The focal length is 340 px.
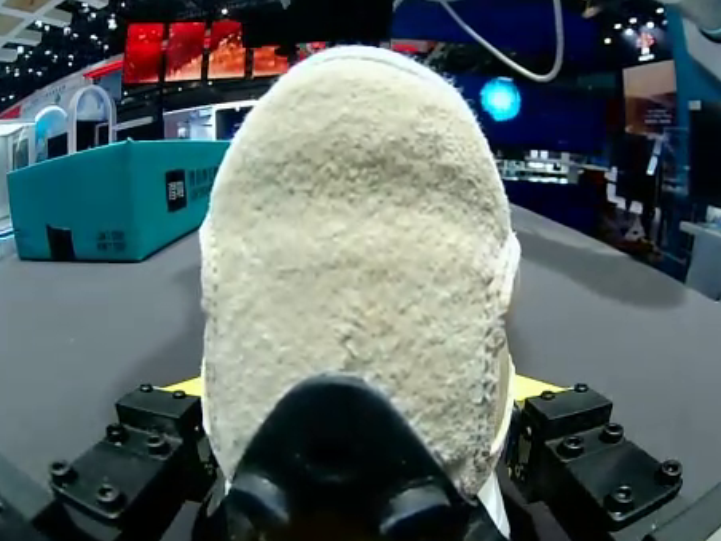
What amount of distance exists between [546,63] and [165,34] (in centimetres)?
561.9

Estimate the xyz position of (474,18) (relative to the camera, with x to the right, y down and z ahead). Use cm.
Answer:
(103.3, -233.2, 235.7)

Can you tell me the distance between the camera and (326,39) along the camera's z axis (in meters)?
0.183

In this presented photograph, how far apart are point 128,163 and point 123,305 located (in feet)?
0.563

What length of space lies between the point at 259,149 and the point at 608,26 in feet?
16.802

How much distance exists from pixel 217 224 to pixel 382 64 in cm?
4.8

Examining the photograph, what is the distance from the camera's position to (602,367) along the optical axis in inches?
5.90

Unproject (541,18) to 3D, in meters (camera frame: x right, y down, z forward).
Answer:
(1.846, -2.591, 2.380)

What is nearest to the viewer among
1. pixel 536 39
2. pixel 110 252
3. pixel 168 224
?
pixel 110 252

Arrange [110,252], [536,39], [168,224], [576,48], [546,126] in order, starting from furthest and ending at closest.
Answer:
[576,48]
[536,39]
[546,126]
[168,224]
[110,252]

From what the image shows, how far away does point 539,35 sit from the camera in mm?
2422

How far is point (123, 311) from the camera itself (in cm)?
22.2

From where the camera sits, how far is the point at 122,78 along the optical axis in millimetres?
3984

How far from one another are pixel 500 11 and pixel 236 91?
394.3 centimetres

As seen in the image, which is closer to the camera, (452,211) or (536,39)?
(452,211)

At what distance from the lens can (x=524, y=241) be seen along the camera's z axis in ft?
1.322

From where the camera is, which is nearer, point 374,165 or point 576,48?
point 374,165

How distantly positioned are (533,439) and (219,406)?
7.0cm

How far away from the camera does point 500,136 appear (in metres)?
2.214

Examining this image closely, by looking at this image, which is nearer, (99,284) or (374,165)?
(374,165)

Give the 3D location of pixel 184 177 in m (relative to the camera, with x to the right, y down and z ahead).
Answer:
(-0.258, -0.130, 0.430)

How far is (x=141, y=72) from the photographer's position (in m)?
4.030

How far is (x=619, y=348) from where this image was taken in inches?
6.42
